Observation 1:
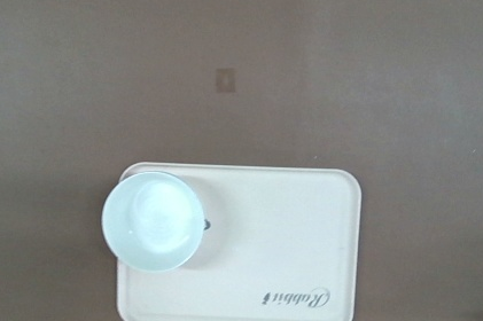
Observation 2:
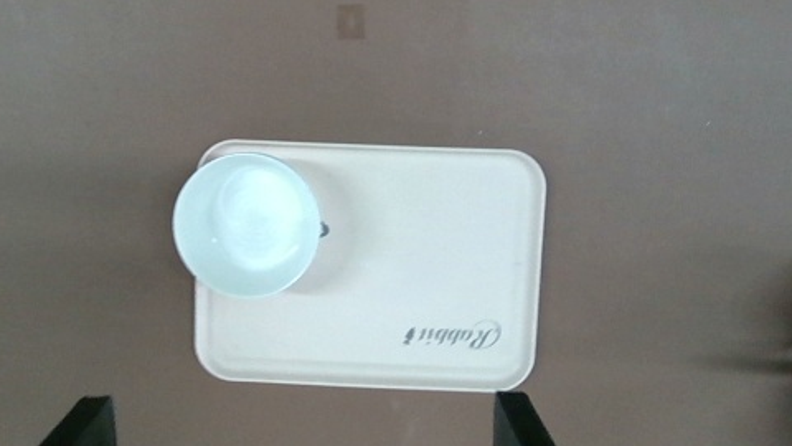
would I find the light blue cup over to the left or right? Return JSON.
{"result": "left"}
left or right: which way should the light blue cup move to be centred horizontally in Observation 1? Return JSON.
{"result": "right"}
